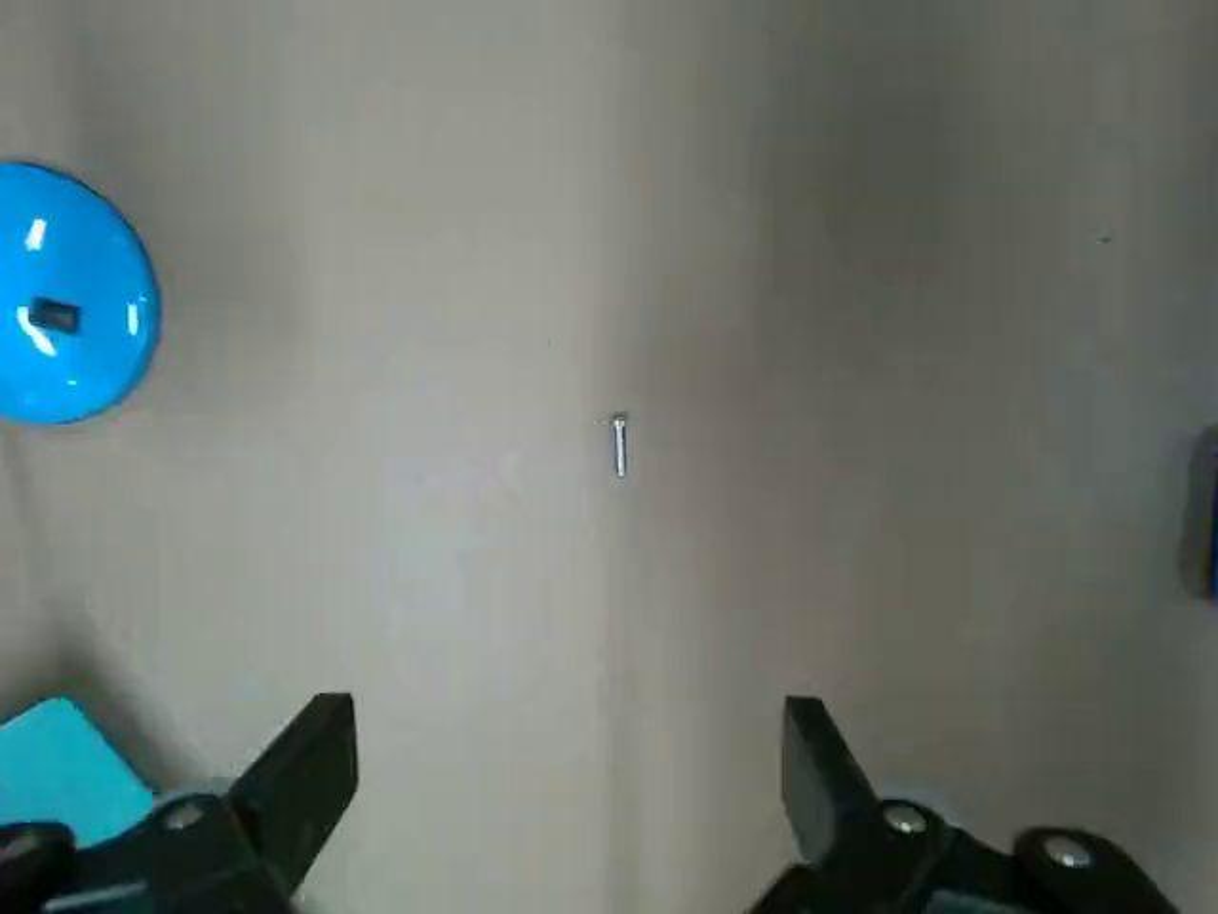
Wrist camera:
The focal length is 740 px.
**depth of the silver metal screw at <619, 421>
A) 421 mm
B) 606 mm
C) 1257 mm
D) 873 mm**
A

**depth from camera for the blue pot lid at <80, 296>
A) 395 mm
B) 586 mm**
A

